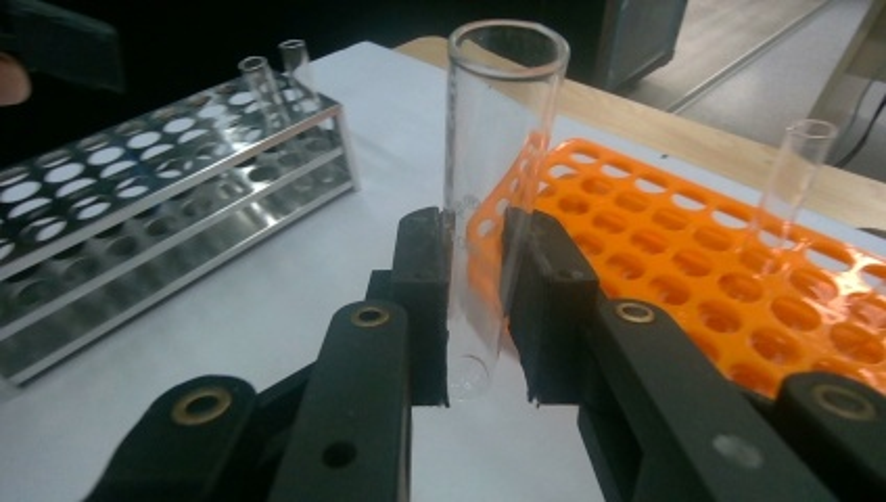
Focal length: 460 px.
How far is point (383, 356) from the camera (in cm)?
6.4
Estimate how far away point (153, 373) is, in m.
0.25
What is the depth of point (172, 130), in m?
0.29
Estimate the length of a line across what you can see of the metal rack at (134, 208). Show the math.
Physical size ≈ 11.7 cm
Edge pixels: (106, 130), (193, 280)
Size in the image = √((193 − 106)² + (280 − 130)²) = 173 px
